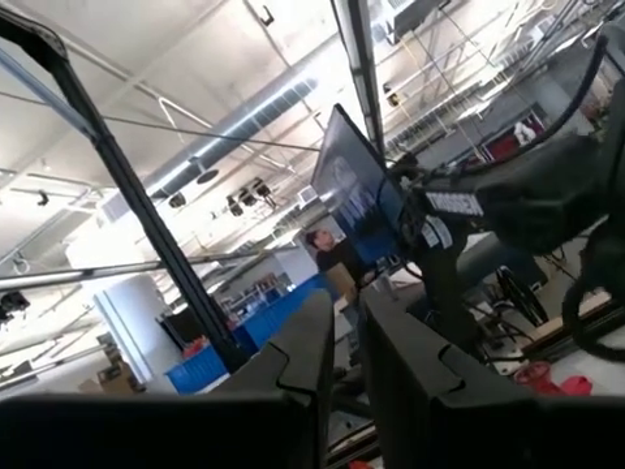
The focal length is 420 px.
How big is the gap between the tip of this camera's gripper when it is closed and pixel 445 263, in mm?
456

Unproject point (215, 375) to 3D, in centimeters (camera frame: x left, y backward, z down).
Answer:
(58.2, -250.0, 84.6)

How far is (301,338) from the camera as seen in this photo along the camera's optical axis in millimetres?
75

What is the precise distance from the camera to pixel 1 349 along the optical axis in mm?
4550

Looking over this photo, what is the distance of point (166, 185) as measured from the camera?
12.687 ft

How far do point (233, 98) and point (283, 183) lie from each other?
149.0cm

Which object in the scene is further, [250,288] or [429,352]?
[250,288]

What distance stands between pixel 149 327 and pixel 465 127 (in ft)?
13.272

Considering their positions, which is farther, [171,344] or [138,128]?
[171,344]

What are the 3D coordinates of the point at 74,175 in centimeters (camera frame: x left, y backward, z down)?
(206.2, -359.5, -51.3)

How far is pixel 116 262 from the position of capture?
3.970m

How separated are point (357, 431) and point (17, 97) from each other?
302.4 centimetres

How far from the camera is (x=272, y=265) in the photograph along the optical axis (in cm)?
504.2

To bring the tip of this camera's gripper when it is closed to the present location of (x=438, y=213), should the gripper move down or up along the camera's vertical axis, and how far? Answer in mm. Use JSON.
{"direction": "up", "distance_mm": 42}

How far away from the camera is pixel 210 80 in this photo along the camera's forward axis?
344.8cm

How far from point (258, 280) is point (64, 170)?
239.3cm

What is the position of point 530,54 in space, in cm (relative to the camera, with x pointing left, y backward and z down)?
(-243.9, -470.3, -201.9)

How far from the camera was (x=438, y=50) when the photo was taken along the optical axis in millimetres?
4663

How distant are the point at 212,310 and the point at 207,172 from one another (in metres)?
3.296

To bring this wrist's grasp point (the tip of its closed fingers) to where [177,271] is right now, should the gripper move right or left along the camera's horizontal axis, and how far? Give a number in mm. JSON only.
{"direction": "left", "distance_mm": 267}

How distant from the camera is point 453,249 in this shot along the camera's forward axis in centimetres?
50.5

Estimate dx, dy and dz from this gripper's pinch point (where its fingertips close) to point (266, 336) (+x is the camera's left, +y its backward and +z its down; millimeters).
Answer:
(285, -2378, 587)

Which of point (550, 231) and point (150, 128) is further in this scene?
point (150, 128)

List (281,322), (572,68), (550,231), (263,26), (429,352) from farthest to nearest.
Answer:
(572,68) → (263,26) → (281,322) → (550,231) → (429,352)

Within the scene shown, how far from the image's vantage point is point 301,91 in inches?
144.17

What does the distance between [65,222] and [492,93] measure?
472.5 centimetres

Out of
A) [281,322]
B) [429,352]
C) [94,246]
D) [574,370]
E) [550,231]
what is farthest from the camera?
[94,246]
